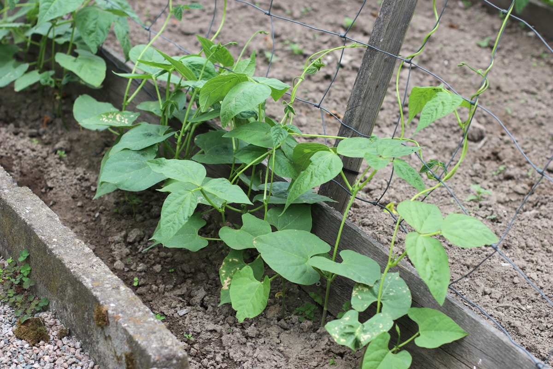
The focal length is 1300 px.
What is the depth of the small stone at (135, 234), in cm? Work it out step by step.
Edge pixels: (127, 235), (144, 235)
Actual size ≈ 2.7 cm
Apparent size = 144 − 127 = 17 px
Depth = focal length × actual size / apparent size = 1300 × 2.7 / 17 = 206.5 cm
